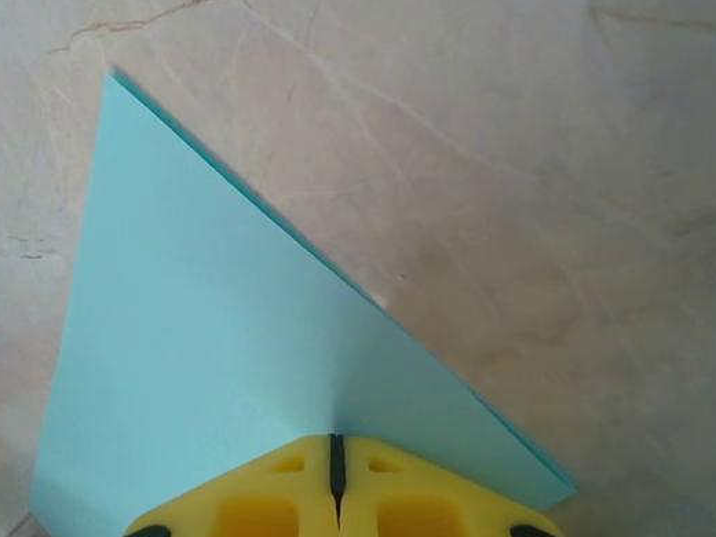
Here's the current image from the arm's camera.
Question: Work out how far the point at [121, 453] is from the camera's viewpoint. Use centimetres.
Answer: ~14.3 cm

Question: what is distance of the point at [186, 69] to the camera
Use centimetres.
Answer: ~8.0 cm

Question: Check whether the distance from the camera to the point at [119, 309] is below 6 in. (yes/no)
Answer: yes

